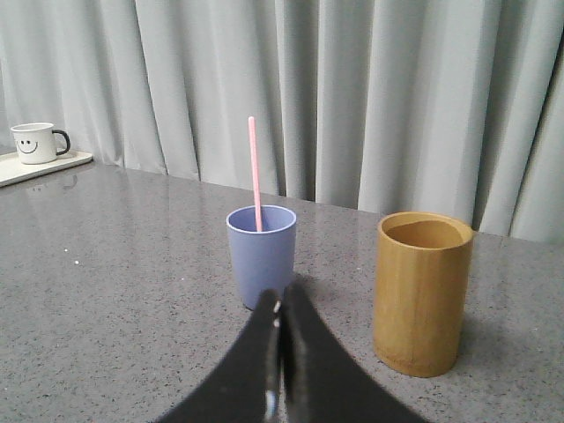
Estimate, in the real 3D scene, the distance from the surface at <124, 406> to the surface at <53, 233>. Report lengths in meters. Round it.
The distance is about 0.42 meters.
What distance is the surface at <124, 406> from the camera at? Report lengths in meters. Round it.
It's about 0.37 meters away.
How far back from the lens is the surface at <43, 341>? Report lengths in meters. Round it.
Looks like 0.45 meters.
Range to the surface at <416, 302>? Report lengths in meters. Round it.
0.37 meters or so.
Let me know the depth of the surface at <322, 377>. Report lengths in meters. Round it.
Depth: 0.07 meters.
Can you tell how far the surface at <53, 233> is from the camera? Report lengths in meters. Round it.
I'd estimate 0.70 meters.
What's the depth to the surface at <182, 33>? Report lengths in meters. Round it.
Approximately 0.86 meters.
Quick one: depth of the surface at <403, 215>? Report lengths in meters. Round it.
About 0.42 meters.
